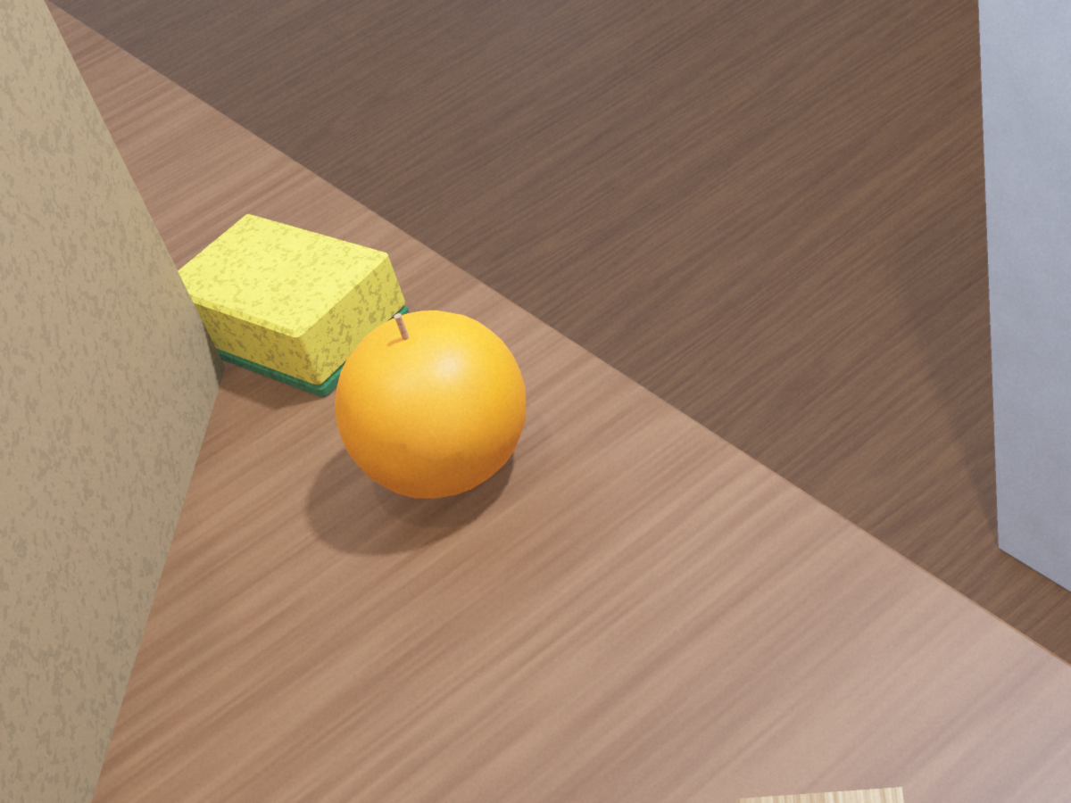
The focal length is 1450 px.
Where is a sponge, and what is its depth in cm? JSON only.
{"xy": [290, 300], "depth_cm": 59.9}
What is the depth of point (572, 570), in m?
0.50
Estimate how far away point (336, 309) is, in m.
0.59
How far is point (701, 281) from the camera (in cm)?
194.2
